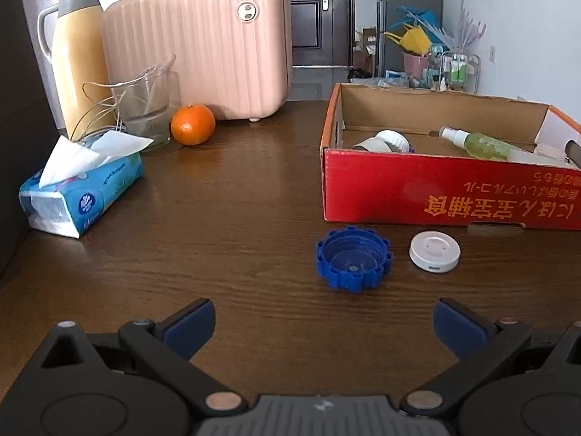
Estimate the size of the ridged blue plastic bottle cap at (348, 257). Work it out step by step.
Real size: about 5.3 cm
Endpoints: (317, 252), (390, 266)
Size in pixels = sqrt((390 - 317)^2 + (266 - 252)^2) = 74 px
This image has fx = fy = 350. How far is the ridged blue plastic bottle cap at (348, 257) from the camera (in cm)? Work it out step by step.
Distance = focal length * real size / size in pixels = 350 * 5.3 / 74 = 25.1 cm
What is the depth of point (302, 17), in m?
4.122
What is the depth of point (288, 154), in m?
0.427
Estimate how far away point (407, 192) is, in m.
0.279
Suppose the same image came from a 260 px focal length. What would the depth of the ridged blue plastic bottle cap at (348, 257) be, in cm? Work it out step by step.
Distance = focal length * real size / size in pixels = 260 * 5.3 / 74 = 18.6 cm
